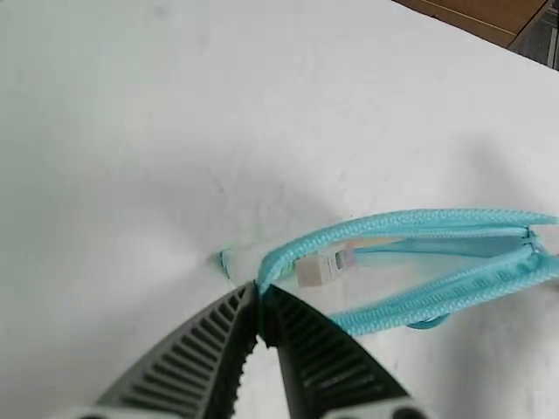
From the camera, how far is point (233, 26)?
429 millimetres

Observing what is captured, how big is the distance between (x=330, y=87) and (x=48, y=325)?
0.33m

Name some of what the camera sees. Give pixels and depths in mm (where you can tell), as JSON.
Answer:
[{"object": "clear pouch", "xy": [454, 284]}, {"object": "small white block", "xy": [322, 270]}, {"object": "white table", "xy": [132, 123], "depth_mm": 369}]

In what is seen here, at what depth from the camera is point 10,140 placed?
1.138ft

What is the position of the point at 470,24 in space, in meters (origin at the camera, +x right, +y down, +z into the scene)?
(0.572, -0.561, 1.188)

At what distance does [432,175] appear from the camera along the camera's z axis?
38.6cm

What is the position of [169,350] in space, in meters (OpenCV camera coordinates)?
(-0.027, 0.035, 0.098)

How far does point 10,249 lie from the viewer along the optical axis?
312mm

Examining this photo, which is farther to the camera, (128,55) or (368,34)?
(368,34)

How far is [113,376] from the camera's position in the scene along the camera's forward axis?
287 mm

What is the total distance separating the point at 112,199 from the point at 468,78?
0.39 meters

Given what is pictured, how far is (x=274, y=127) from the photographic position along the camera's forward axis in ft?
1.27

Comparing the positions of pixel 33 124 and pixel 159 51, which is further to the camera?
pixel 159 51

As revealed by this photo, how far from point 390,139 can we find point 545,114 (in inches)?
7.42

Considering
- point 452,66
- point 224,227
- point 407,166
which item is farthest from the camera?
point 452,66

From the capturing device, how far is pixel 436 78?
43.6 centimetres

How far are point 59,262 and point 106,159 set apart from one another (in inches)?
3.80

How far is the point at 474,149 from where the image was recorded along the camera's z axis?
40.5 centimetres
